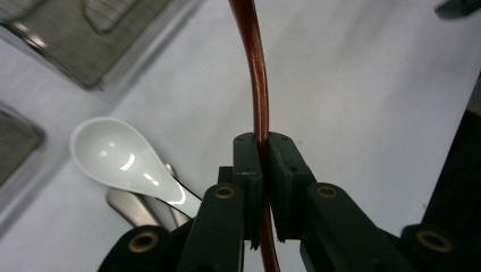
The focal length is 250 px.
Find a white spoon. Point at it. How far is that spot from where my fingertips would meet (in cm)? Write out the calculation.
Where the fingertips would meet: at (261, 152), depth ≈ 11.4 cm
White spoon: at (114, 155), depth ≈ 16.8 cm
Ahead = object depth − fingertip depth = 16.8 − 11.4 = 5.4 cm
Right of the fingertips ≈ -9.6 cm
Down from the fingertips ≈ 0.6 cm
Straight-line distance = √(ahead² + right² + down²) = √(5.4² + (-9.6)² + 0.6²) = 11.0 cm
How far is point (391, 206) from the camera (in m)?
0.184
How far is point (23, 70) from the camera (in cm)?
19.2
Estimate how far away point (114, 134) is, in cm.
16.8
